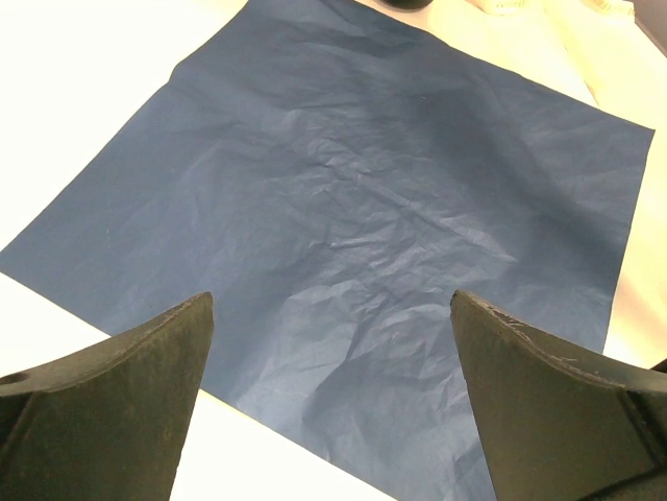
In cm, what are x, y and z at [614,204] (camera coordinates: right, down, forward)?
(33.7, -6.0, 49.0)

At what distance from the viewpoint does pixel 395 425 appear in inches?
13.95

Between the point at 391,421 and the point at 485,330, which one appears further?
the point at 391,421

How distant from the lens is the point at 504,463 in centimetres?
10.4

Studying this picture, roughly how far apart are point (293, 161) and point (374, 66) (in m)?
0.187

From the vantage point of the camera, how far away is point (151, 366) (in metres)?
0.100

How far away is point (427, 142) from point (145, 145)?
322 mm

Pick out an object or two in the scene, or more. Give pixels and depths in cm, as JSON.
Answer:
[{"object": "blue paper", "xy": [344, 209], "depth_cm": 43.8}]

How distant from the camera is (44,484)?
0.067 m

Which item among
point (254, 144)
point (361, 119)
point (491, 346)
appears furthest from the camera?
point (361, 119)

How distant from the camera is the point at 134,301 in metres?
0.367

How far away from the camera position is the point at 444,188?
47.0cm

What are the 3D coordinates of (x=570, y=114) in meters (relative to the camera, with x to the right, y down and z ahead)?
(0.312, -0.186, 0.539)

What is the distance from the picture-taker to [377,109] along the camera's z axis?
50.2cm

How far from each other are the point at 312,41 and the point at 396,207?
25.9 centimetres

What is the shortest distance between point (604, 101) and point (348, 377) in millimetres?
529

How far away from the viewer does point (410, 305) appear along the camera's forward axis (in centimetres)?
40.3

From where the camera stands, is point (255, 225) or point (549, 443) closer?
point (549, 443)
